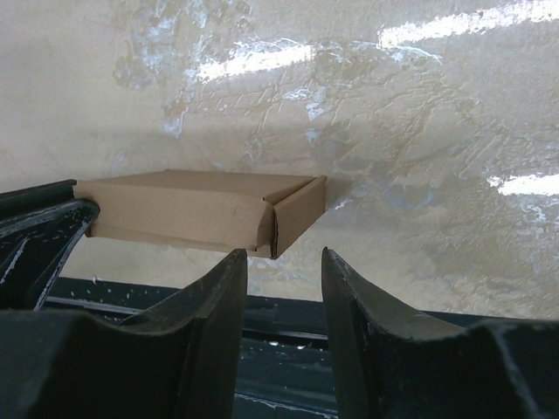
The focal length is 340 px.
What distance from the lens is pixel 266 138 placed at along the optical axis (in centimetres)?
23.6

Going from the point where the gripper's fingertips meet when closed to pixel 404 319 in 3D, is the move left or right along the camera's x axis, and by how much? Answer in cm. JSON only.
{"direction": "right", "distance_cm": 2.7}

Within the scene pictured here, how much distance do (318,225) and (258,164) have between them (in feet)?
0.198

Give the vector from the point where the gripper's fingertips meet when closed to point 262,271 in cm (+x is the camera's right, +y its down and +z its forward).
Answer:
(-1.8, 2.7, 12.3)

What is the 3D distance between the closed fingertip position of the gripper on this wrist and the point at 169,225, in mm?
65

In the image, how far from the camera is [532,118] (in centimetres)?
17.7

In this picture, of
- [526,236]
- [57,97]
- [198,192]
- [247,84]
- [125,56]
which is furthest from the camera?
[57,97]

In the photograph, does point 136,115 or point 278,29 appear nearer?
point 278,29

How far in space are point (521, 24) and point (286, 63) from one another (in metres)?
0.124

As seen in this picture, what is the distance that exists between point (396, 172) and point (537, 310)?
119 millimetres

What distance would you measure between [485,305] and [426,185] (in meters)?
0.087

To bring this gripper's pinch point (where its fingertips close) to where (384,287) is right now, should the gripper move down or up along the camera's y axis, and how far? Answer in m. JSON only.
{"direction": "down", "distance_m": 0.033}

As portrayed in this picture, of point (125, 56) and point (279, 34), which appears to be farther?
point (125, 56)

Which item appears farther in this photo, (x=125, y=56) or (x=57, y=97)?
(x=57, y=97)

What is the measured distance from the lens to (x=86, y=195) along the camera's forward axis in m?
0.200

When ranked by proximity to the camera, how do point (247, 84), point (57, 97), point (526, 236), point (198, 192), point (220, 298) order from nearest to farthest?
1. point (220, 298)
2. point (198, 192)
3. point (526, 236)
4. point (247, 84)
5. point (57, 97)

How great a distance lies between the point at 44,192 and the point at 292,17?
0.582ft

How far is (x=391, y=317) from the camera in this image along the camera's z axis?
0.245 ft

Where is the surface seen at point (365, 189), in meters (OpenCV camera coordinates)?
(0.051, -0.016, 0.221)

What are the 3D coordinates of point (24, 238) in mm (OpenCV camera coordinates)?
(-139, 13, 180)

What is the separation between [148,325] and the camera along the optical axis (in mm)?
67

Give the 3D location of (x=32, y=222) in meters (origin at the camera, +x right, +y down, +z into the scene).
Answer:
(-0.134, 0.004, 0.179)

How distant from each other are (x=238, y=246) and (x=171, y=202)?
45 millimetres

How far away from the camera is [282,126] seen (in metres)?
0.229

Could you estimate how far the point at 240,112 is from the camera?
0.237 m

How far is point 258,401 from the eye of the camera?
30.8cm

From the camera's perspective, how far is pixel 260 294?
0.281 m
